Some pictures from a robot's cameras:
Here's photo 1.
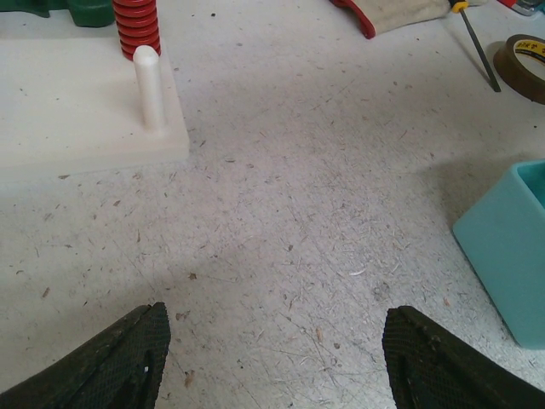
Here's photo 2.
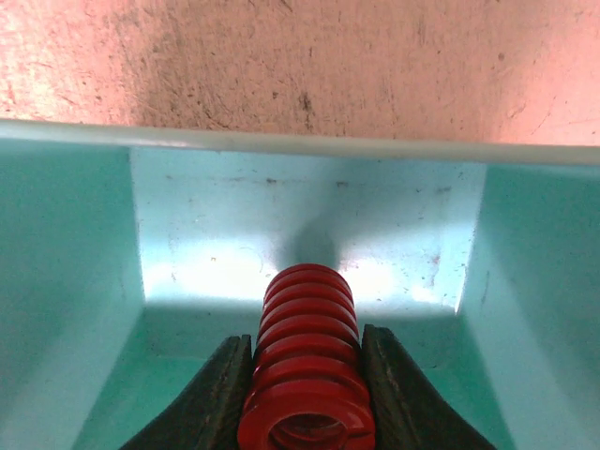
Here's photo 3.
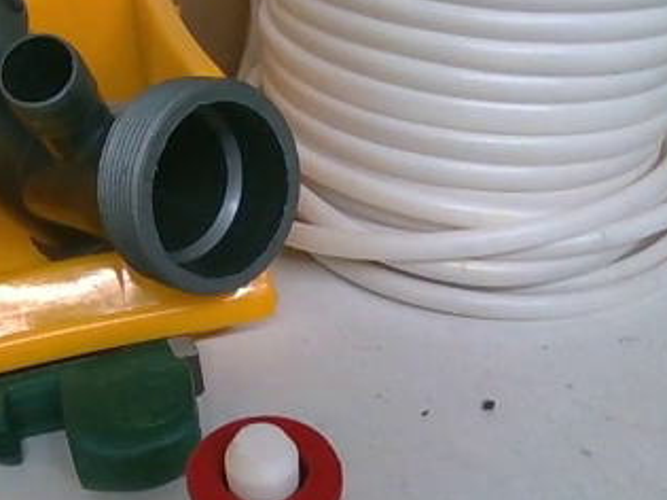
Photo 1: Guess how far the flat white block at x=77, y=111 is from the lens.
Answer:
229 mm
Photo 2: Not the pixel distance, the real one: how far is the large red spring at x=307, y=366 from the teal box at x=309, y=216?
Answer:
64 mm
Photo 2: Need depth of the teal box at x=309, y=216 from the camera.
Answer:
132 mm
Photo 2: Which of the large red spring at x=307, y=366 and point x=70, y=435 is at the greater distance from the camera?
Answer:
point x=70, y=435
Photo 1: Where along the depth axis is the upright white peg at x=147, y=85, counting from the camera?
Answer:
191 mm
